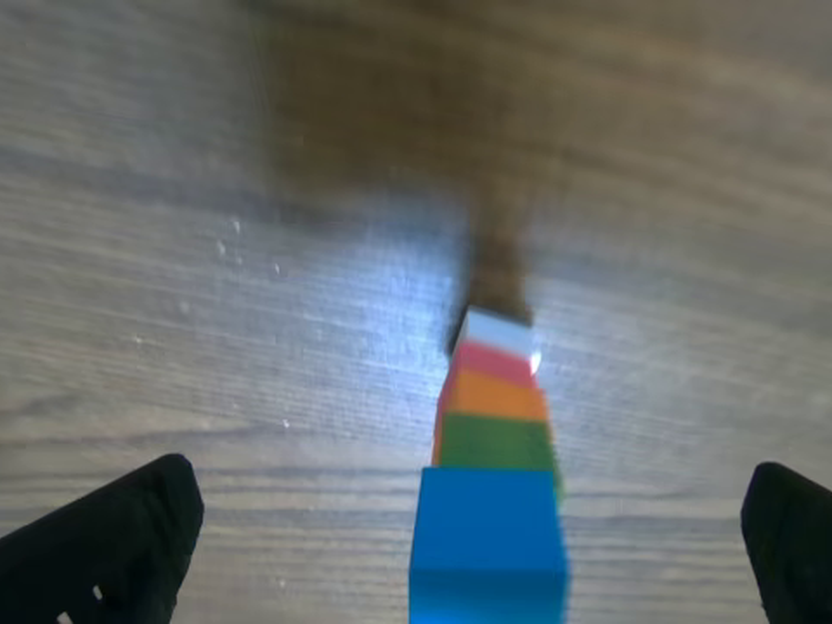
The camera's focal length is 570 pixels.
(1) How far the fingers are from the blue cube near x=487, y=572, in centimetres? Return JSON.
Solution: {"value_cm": 1.4}
